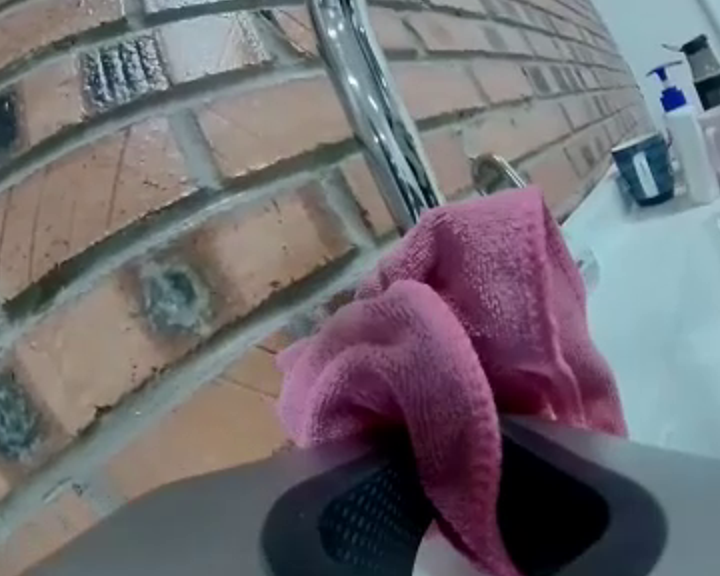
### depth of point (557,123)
Approximately 12.0in

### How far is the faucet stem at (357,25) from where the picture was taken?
Approximately 3.5in

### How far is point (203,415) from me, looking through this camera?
Approximately 5.3in

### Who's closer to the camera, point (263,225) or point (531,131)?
Point (263,225)

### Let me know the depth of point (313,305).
Approximately 6.4in

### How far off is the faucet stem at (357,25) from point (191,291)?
Approximately 5.1in

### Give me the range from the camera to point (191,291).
Approximately 5.5in

